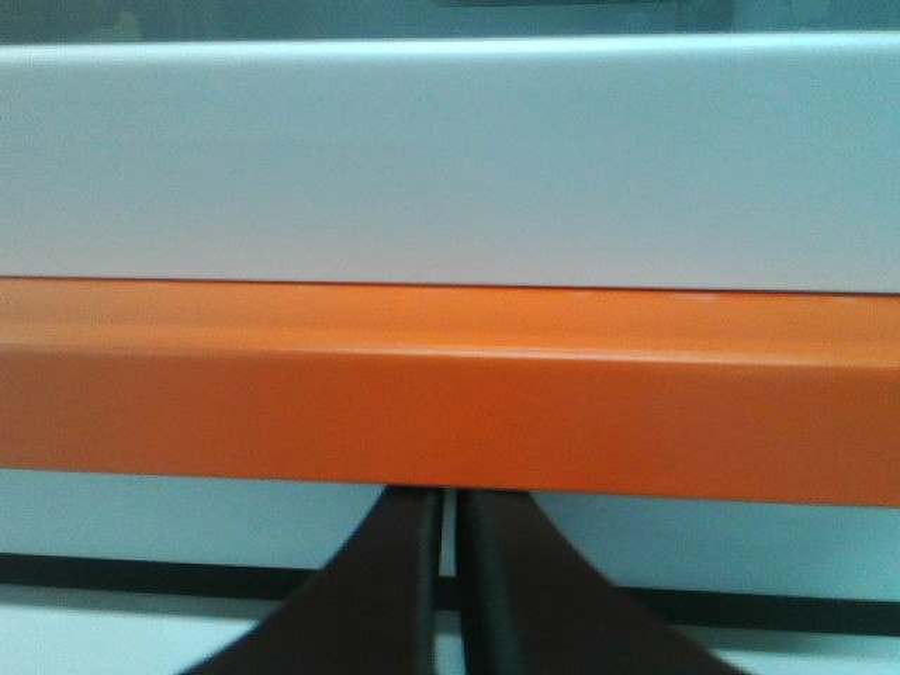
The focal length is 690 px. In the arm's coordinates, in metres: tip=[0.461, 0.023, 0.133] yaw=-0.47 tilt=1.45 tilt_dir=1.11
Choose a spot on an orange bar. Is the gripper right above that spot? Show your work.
Orange bar: at (633, 393)
Where the gripper would land: (456, 490)
Gap right in the image ~ 0.022 m
Gap up in the image ~ -0.019 m (measured parallel to the ground, though from here the point appears above the landing spot)
Image right, in the arm's axes = (cos(yaw), sin(yaw)) = (cos(-0.47), sin(-0.47)) = (0.892, -0.453)
Image up, in the arm's axes = (-sin(yaw), cos(yaw)) = (0.453, 0.892)
Move = gap right * image right + gap up * image up = 0.022 * (0.892, -0.453) + (-0.019) * (0.453, 0.892) = (0.011, -0.027) m
Target = tip + move = (0.461, 0.023) + (0.011, -0.027) = (0.472, -0.004) m
Length of the move = sqrt(0.011**2 + (-0.027)**2) = 0.029 m
Lined up (within 0.02 m)? 0.029 >= 0.02, so no
